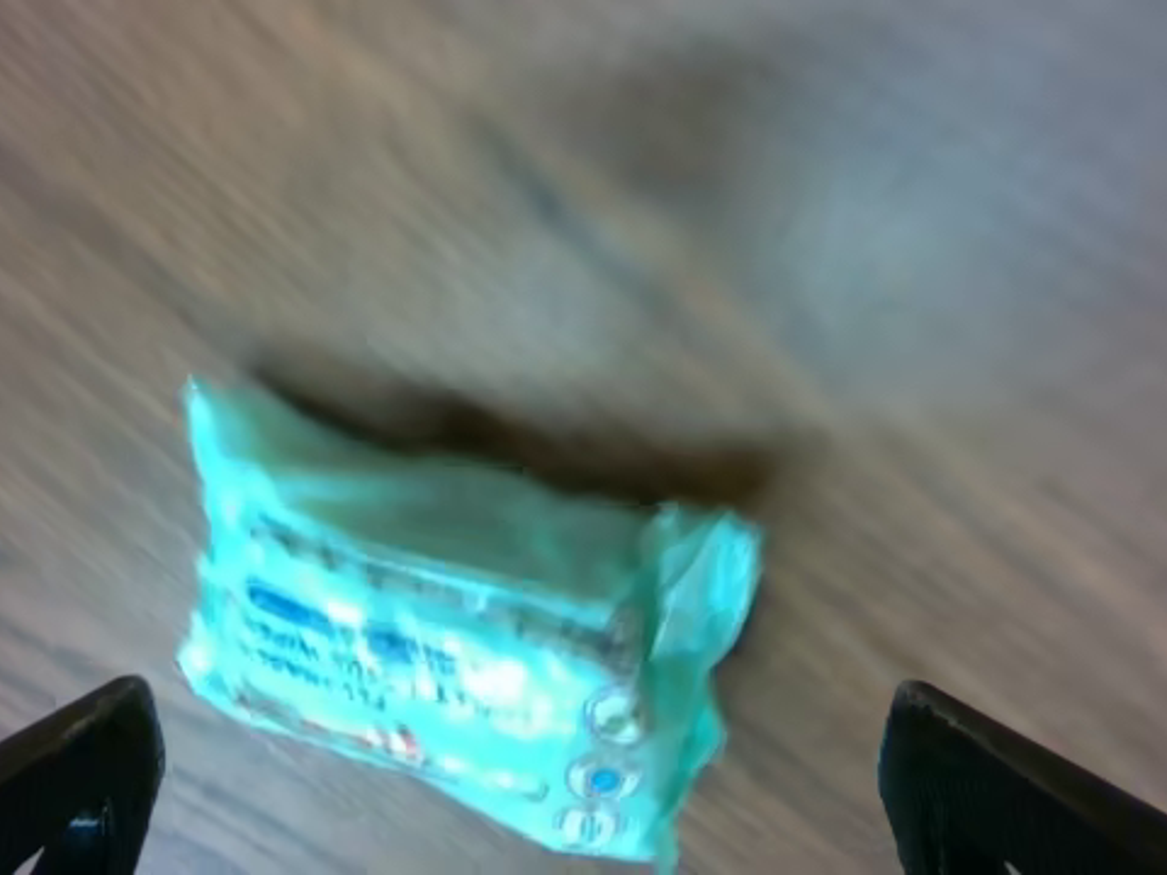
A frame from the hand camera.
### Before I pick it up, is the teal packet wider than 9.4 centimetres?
nope

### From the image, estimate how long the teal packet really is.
roughly 10.6 centimetres

